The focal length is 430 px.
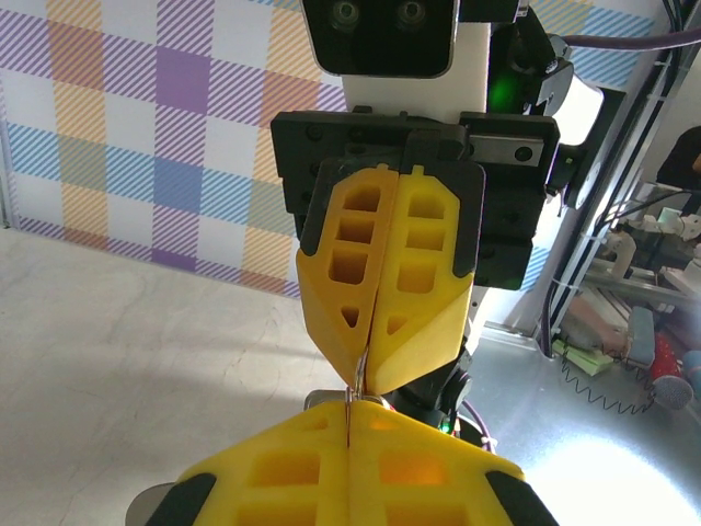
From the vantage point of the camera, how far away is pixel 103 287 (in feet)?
2.12

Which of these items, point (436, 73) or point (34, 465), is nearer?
point (436, 73)

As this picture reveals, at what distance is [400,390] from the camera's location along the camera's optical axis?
1.518ft

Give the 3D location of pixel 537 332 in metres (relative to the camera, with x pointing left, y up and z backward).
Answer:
(-0.345, -0.122, -0.765)

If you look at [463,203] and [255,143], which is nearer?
[463,203]

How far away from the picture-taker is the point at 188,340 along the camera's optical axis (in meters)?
0.58

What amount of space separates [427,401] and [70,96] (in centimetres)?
74.4

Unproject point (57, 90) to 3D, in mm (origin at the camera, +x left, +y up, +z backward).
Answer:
(482, 292, -715)

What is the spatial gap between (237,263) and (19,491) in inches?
19.46

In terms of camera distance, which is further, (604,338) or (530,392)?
(604,338)

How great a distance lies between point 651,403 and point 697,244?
0.70 meters

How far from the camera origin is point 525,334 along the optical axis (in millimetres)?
774

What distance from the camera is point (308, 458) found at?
0.234 feet

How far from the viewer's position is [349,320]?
4.58 inches

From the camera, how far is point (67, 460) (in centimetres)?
39.6

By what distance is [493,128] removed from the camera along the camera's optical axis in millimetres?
153

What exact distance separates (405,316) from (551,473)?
1.680 ft
